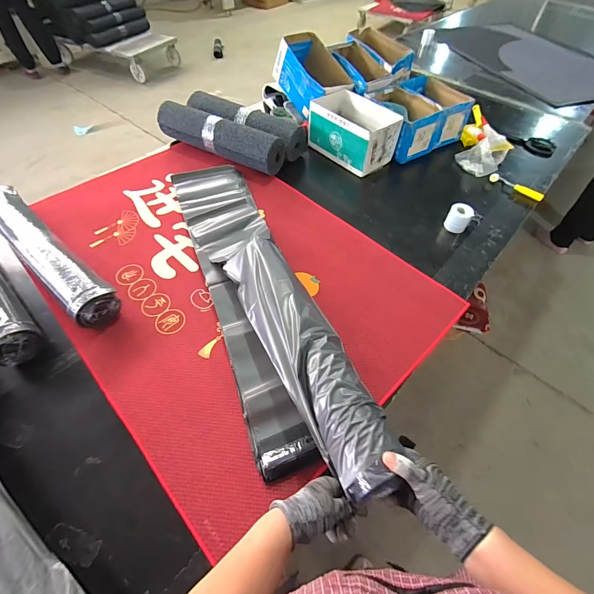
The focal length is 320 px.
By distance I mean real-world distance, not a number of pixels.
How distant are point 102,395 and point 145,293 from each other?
0.266m

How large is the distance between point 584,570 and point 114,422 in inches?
60.40

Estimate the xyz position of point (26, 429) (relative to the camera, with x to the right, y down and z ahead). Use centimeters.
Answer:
(-54.9, 26.9, 65.4)

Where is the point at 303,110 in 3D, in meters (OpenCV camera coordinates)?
(0.024, -0.688, 1.191)

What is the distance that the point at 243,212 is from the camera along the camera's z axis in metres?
0.981

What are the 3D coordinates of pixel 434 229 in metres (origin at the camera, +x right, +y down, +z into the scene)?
(0.428, -0.210, 1.001)

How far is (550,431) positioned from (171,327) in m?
1.613

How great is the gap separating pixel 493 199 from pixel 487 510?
1.141 metres

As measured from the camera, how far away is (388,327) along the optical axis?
2.589 ft

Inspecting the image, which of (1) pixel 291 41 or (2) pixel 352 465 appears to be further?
(1) pixel 291 41

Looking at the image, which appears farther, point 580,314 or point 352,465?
point 580,314

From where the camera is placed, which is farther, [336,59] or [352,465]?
[336,59]

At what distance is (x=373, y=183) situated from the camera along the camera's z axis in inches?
46.66

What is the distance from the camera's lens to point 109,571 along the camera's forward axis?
516mm

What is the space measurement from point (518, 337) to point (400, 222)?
3.685ft

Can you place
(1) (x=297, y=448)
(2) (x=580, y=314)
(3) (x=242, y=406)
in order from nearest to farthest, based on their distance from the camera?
(1) (x=297, y=448), (3) (x=242, y=406), (2) (x=580, y=314)

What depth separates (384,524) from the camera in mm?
1168

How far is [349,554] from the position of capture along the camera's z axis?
3.788 feet

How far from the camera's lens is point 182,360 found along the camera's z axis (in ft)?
2.432

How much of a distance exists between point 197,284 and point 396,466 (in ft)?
2.069

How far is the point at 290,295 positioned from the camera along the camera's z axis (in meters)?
0.666

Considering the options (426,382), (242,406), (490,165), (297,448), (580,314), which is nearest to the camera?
(297,448)

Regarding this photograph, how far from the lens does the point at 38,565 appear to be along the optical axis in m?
0.476
